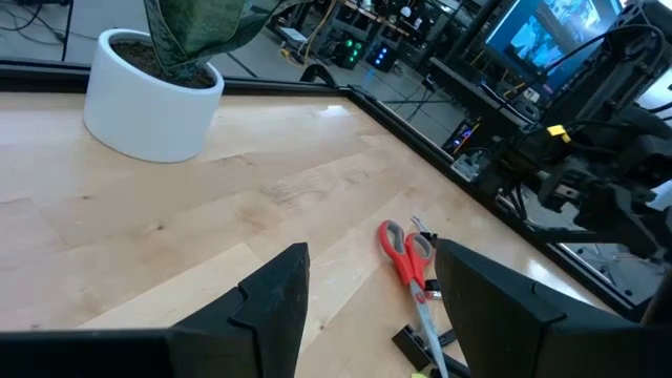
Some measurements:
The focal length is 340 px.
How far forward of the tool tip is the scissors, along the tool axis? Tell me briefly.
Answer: That'd be 9 inches.
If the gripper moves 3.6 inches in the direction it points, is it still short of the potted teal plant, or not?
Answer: Yes
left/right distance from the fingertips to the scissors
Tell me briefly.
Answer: It's 3 inches to the right.
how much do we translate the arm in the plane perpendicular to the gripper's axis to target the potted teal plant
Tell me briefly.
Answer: Shift 6 inches to the left and 2 inches up.
